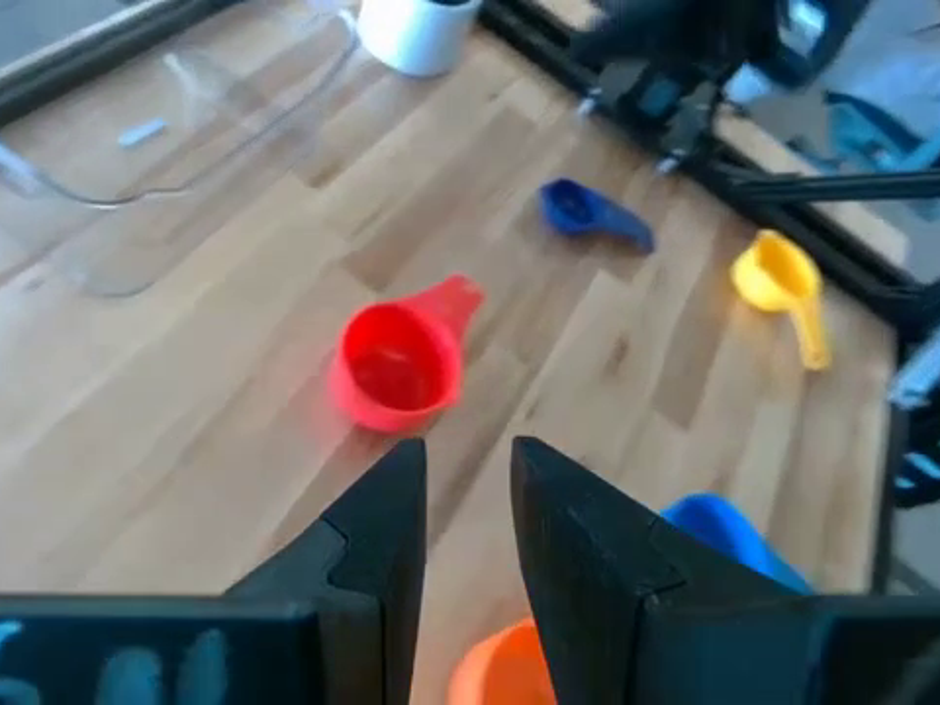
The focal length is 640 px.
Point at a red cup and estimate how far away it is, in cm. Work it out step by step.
Pixel: (398, 363)
Edges: (383, 429), (416, 294)
Apparent span = √((416 - 383)² + (429 - 294)²) = 139 px
Real span ≈ 9.5 cm
Depth = focal length · real span / apparent span = 640 · 9.5 / 139 = 43.7 cm
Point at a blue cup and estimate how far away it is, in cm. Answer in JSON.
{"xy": [702, 516], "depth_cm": 43.5}
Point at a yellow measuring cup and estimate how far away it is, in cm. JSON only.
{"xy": [776, 277], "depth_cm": 62.0}
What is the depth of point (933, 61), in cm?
166.2
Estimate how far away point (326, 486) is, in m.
0.396
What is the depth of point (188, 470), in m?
0.373
